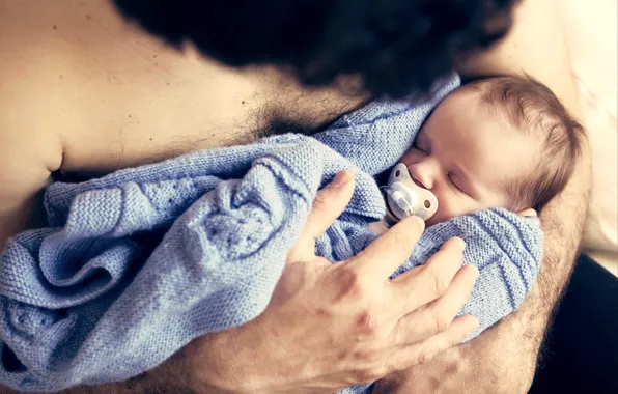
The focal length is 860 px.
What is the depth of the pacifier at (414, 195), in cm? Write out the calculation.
Edge pixels: (399, 162), (399, 221)
True size: about 3.6 cm
Apparent size = 221 - 162 = 59 px
Depth = focal length * true size / apparent size = 860 * 3.6 / 59 = 52.5 cm
